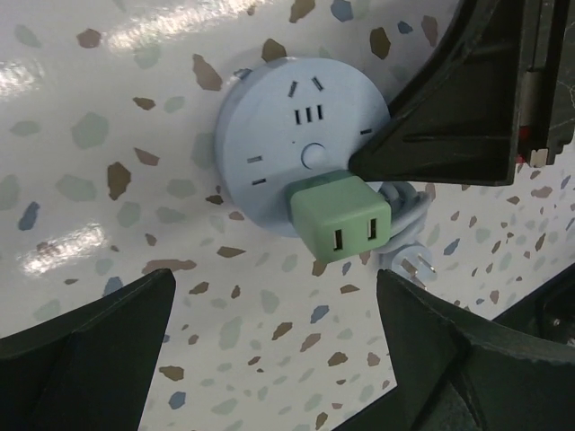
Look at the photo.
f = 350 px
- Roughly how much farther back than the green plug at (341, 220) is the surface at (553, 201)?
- 18.9 cm
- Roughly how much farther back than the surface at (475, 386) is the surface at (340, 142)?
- 12.3 cm
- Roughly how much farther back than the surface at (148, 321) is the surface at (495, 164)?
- 4.7 cm
